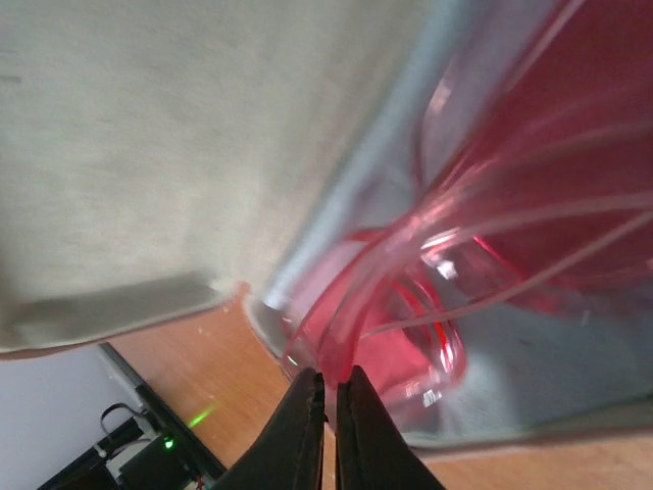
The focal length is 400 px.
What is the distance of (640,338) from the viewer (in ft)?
0.21

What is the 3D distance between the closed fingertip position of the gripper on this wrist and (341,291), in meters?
0.03

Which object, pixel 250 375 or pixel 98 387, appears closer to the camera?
pixel 250 375

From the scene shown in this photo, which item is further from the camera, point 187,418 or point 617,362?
point 187,418

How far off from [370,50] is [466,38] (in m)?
0.02

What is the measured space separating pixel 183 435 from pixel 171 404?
0.117 feet

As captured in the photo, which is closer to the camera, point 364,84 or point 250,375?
point 364,84

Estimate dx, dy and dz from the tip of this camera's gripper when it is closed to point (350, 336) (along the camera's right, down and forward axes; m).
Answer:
(0.006, -0.006, 0.020)

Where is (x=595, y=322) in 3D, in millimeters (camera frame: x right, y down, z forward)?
(47, 14, 69)

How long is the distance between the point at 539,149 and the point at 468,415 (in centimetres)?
7.0

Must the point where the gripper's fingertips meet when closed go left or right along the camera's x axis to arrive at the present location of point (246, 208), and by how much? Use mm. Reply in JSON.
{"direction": "left", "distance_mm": 25}

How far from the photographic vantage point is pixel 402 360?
108 millimetres

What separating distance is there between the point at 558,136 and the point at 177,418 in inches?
18.88

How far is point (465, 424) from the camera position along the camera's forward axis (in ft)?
0.34

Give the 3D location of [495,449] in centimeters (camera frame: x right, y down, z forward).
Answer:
(4.4, 5.3, 10.2)

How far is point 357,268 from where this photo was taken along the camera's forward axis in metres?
0.10

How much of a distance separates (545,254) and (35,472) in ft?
2.87

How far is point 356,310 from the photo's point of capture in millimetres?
111

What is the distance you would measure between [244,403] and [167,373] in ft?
0.50

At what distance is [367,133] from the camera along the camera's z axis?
0.271 ft

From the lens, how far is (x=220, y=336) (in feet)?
0.69

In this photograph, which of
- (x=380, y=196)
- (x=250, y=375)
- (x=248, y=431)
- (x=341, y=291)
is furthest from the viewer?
(x=248, y=431)

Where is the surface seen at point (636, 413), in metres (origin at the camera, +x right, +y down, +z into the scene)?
(0.056, 0.031, 0.072)

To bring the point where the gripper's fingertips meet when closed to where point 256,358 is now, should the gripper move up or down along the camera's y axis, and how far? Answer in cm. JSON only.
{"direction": "down", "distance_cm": 2.2}

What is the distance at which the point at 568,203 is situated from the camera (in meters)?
0.06

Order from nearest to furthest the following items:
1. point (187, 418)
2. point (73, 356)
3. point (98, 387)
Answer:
point (187, 418), point (73, 356), point (98, 387)

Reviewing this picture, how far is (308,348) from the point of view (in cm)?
13.4
